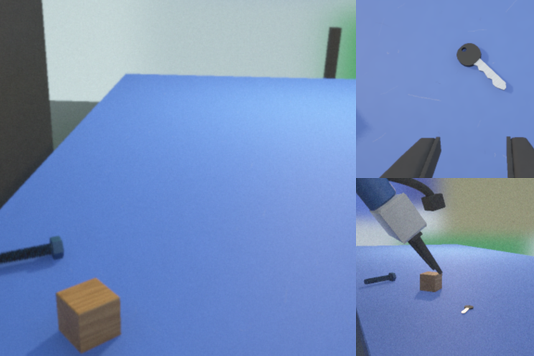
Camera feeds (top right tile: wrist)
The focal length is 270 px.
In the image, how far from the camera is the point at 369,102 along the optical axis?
224 mm

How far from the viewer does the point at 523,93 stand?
0.633 ft

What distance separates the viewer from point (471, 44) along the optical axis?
21.3 cm

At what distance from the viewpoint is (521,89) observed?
19.4 cm

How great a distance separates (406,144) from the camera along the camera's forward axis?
0.205 metres

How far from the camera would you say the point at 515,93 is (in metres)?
0.195
